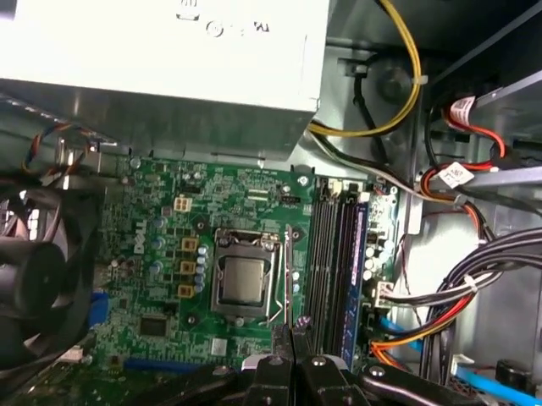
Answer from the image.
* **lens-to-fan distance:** 0.165m
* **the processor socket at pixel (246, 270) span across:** 0.048m
